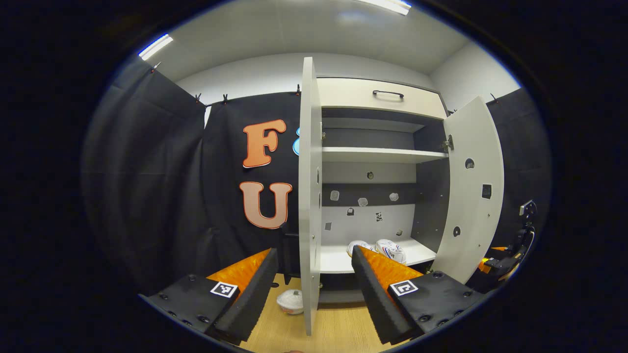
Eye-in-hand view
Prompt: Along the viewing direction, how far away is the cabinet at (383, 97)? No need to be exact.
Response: Somewhere near 0.44 m.

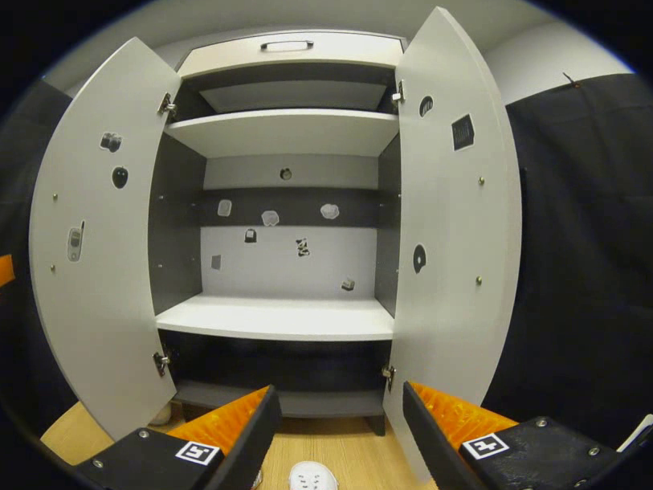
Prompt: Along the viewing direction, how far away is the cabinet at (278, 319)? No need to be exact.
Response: Somewhere near 0.48 m.

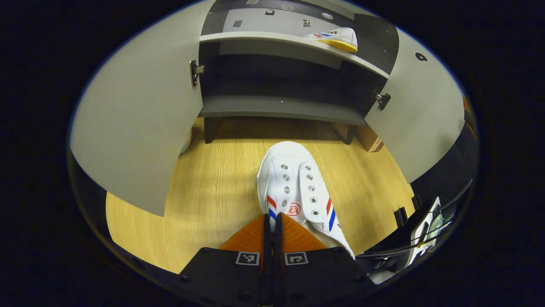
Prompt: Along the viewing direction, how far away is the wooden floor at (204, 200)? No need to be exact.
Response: Somewhere near 0.24 m.

